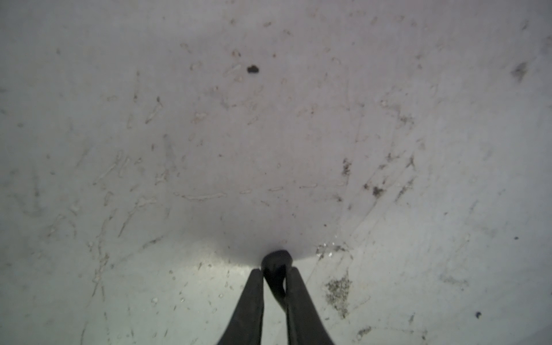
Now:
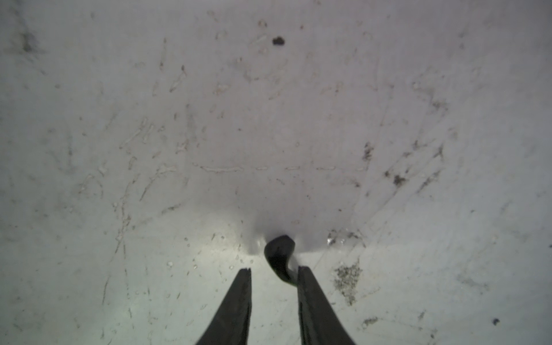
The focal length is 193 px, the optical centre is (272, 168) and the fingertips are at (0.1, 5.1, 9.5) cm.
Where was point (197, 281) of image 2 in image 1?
[186, 315]
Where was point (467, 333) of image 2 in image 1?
[454, 329]
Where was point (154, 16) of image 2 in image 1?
[126, 50]
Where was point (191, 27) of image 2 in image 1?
[164, 59]
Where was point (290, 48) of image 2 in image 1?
[264, 75]
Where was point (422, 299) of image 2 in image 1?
[410, 303]
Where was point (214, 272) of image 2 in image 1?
[203, 303]
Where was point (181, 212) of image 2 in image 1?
[164, 244]
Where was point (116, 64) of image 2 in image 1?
[87, 99]
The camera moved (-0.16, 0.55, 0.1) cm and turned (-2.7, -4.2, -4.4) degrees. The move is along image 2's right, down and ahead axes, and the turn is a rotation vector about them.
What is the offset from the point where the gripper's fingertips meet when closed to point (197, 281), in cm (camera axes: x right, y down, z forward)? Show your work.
Match in image 1: (186, 315)
Lens distortion: small, but non-square pixels can throw off triangulation
Depth: about 11.3 cm
Right of the camera: about -4.4 cm
Down from the camera: about 6.2 cm
From the fingertips = (right, down, depth) - fingertips = (-4.4, 6.2, 11.3) - (0.1, 5.1, 9.5) = (-4.5, 1.1, 1.8) cm
Between the fingers? maybe
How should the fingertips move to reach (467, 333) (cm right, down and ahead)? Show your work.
Match in image 1: (454, 329)
Lens distortion: small
With the camera's turn undone = (454, 329) rotated by (2.7, 4.2, 4.4) degrees = (461, 339)
Shift in x = 461 - 467 = -6 px, too small to triangulate
Depth: about 12.2 cm
Right of the camera: about 12.3 cm
Down from the camera: about 9.7 cm
From the fingertips = (right, down, depth) - fingertips = (12.3, 9.7, 12.2) - (0.1, 5.1, 9.5) = (12.2, 4.6, 2.7) cm
Between the fingers? no
